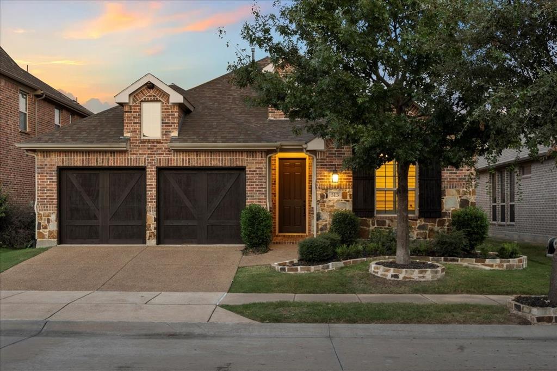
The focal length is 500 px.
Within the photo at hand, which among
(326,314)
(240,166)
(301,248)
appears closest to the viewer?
(326,314)

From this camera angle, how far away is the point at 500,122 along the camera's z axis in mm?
7445

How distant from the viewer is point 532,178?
751 inches

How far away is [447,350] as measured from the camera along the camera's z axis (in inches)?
257

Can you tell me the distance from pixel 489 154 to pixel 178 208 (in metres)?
9.52

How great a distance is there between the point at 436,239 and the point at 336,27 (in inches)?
244

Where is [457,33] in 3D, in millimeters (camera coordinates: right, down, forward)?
(3172, -2689, 8938)

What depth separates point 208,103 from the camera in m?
18.5

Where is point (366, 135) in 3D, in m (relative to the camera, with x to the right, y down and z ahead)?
(1.58, -0.91, 9.06)

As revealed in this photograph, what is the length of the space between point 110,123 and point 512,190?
16044 mm

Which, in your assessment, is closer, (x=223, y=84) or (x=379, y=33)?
(x=379, y=33)

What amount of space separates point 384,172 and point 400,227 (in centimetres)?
401

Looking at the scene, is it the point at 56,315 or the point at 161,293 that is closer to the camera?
the point at 56,315

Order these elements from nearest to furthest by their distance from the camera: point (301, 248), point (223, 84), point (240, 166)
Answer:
point (301, 248) < point (240, 166) < point (223, 84)

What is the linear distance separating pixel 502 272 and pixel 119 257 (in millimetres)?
9424

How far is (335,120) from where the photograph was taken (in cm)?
937

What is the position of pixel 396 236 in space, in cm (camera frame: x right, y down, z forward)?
(309, 135, 1323)

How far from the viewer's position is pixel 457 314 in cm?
781

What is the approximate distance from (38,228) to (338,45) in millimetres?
10381

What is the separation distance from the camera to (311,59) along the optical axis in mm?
10344

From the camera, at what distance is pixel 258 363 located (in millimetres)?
5926

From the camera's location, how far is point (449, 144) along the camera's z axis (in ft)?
33.5

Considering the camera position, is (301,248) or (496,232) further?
(496,232)
